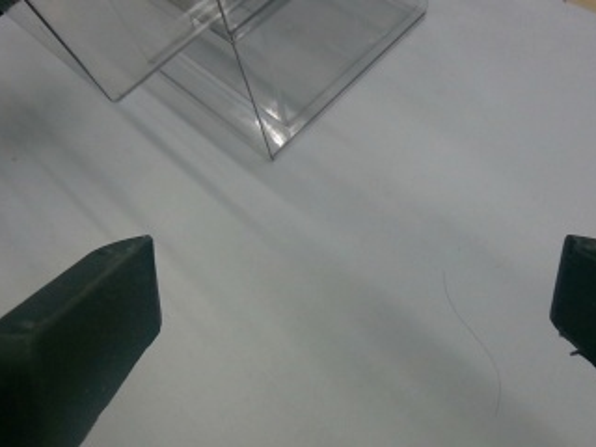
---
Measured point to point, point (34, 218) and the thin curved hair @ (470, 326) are 0.311 metres apart.
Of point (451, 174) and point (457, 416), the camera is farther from point (451, 174).
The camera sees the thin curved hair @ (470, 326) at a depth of 0.235 metres.
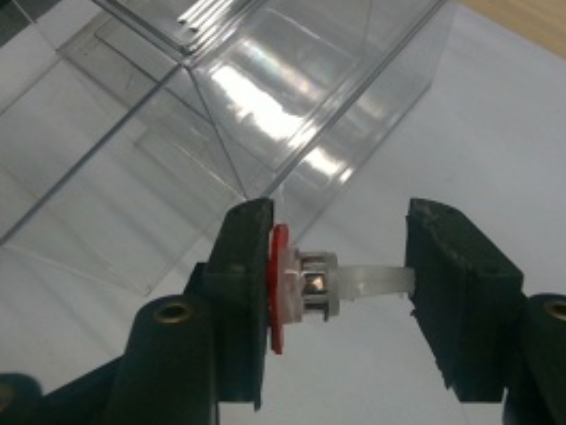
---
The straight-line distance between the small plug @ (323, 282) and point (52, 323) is 0.301 metres.
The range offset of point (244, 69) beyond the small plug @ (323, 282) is 0.058 metres.
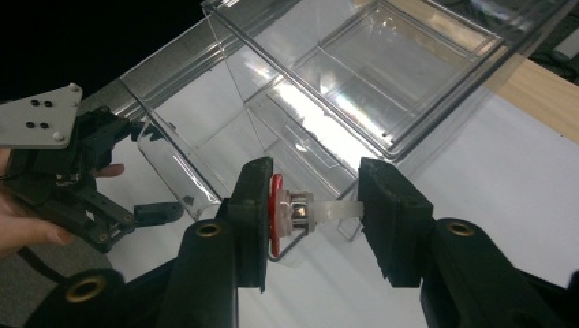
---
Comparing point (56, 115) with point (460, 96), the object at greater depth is point (56, 115).
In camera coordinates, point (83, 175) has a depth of 0.248 metres.
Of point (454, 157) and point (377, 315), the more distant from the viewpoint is point (454, 157).
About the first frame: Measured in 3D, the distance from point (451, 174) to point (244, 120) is 0.160 metres.
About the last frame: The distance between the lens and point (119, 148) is 0.413 metres.
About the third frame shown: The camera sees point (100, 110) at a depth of 0.290 metres.
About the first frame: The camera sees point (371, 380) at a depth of 0.231 metres.
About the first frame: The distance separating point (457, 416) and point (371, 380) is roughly 0.049 metres.
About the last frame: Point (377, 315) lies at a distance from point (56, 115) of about 0.329 metres.
